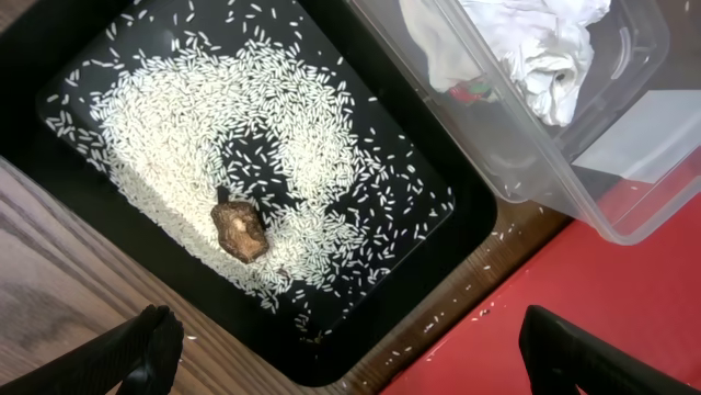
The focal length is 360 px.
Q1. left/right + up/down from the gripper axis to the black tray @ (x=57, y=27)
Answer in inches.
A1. 6 inches to the left and 3 inches up

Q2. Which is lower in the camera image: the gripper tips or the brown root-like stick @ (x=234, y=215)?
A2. the gripper tips

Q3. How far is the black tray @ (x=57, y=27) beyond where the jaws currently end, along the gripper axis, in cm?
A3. around 13 centimeters

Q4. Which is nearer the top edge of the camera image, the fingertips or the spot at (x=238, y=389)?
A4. the fingertips

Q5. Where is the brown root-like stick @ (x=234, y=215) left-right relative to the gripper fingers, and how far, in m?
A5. 0.07 meters to the left

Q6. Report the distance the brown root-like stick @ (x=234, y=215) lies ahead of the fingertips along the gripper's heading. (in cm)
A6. around 13 centimeters

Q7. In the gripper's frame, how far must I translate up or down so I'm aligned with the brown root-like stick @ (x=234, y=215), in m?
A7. 0.04 meters down

